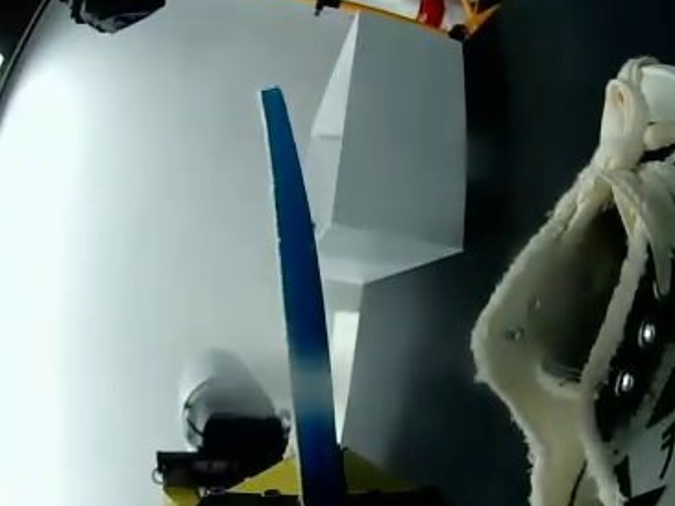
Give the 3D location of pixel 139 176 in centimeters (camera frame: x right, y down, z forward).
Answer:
(-84.8, -36.1, 152.7)

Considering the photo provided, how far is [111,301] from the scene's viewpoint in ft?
4.730

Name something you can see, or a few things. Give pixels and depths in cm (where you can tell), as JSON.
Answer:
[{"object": "insole", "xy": [298, 392]}, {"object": "shoe", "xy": [620, 357], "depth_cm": 9.5}]

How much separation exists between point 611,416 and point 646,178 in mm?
86

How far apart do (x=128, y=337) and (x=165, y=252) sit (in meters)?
0.391

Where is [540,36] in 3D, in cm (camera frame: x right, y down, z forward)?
(18.4, -20.8, 28.5)

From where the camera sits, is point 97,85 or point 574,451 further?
point 97,85

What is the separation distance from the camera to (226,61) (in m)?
1.664

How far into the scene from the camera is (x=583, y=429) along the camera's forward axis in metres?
0.094

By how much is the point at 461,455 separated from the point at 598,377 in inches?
10.43

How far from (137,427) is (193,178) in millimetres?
1099

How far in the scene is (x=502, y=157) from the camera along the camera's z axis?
34.1 cm

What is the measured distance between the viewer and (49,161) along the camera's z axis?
144.4 cm

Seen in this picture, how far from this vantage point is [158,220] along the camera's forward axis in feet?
5.001

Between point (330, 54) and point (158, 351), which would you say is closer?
point (158, 351)

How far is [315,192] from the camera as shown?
0.735m

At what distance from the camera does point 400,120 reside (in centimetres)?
40.3
